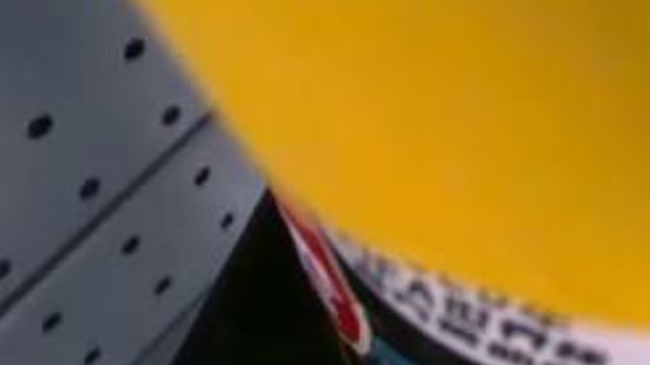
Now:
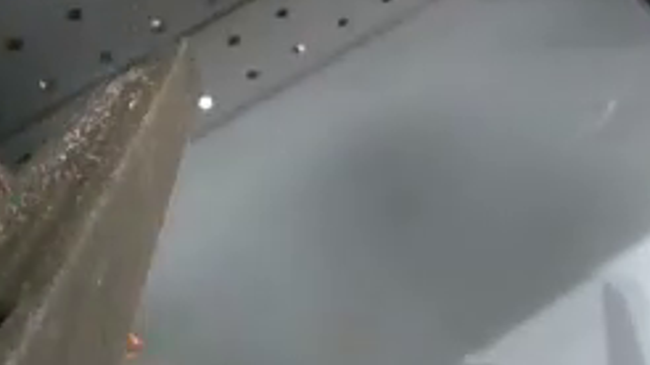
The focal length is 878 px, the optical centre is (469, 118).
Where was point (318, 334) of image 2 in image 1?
out of view
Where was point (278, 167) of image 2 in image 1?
out of view
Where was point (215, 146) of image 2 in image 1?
out of view
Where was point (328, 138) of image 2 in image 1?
out of view
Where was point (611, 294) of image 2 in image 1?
out of view
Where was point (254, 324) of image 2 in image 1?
out of view
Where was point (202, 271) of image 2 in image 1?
out of view
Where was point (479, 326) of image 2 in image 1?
out of view
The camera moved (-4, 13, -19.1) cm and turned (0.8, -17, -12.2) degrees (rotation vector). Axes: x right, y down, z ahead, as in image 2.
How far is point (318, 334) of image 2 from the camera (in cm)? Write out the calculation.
Match in image 1: out of view, so can't triangulate
Depth: about 33.2 cm
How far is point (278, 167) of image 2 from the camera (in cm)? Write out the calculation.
Match in image 1: out of view, so can't triangulate
Depth: about 38.4 cm
